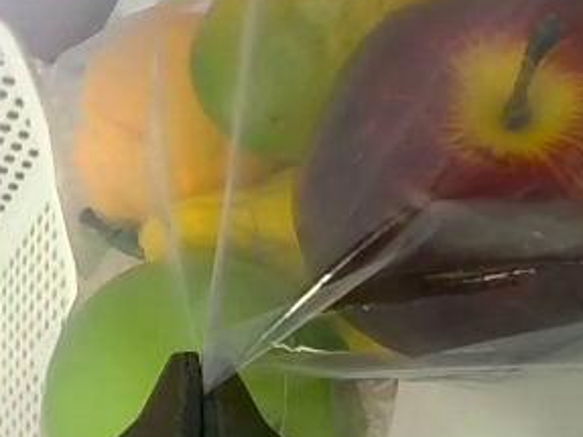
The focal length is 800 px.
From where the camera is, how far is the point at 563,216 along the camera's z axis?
17.3 centimetres

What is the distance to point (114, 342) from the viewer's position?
16.8 centimetres

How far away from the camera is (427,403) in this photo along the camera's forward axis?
0.919 ft

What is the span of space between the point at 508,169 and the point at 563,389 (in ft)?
0.347

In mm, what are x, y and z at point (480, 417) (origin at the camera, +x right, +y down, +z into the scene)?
(62, 66, 265)

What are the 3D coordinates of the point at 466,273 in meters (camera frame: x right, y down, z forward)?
(0.037, 0.012, 0.174)

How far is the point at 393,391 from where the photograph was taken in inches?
11.41

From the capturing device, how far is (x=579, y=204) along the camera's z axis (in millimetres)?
173

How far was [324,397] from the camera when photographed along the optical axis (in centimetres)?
17.6

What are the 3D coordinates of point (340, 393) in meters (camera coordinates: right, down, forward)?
(0.011, 0.040, 0.182)

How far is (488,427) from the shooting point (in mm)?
263

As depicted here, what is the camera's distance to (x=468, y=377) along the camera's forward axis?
0.873 feet

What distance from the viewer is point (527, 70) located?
0.177m
